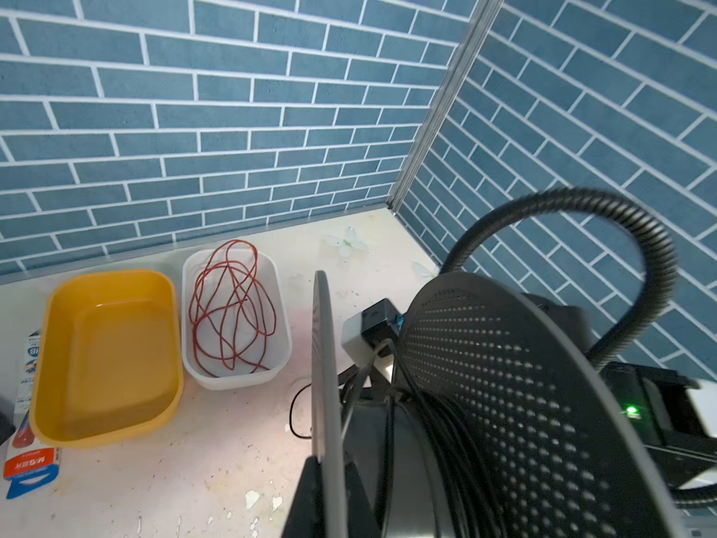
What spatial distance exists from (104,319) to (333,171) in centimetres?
55.7

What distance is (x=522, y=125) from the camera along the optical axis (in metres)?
0.697

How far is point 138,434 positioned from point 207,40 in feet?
1.698

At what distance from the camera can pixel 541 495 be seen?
0.281ft

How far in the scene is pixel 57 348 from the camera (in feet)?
1.227

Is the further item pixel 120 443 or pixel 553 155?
pixel 553 155

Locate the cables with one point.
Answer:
(447, 446)

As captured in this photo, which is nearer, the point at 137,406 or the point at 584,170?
the point at 137,406

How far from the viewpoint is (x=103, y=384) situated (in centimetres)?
39.6

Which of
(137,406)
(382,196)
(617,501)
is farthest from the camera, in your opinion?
(382,196)

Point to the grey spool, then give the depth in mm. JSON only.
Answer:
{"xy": [514, 396], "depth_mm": 99}

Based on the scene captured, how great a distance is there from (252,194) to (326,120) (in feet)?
0.710

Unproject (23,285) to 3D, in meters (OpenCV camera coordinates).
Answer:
(-0.559, 0.023, 0.443)

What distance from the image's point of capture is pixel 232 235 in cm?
68.2

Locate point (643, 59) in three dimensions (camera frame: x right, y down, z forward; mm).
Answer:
(438, -302, 552)

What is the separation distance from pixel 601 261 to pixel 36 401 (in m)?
0.921

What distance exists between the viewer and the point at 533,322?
94 millimetres

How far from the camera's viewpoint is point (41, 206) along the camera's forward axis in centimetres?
43.4

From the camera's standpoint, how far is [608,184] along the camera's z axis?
0.609 m
